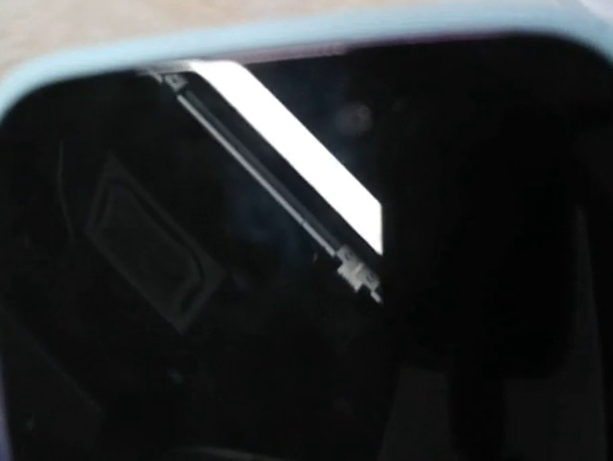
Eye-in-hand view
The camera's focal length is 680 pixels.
1. Tell me the distance between the surface at (157, 22) and the surface at (526, 12). (Unit: inches)
8.0 inches
2. Give the depth of the surface at (143, 24) relative to the camera. (Unit: inches)
11.9 inches
3. Could you estimate how far the surface at (474, 0) is from the camera? (Unit: inches)
14.1 inches
4. Depth to the surface at (343, 0), please. (Unit: inches)
13.2 inches
5. depth from camera for the surface at (526, 12)
(Unit: inches)
14.3 inches
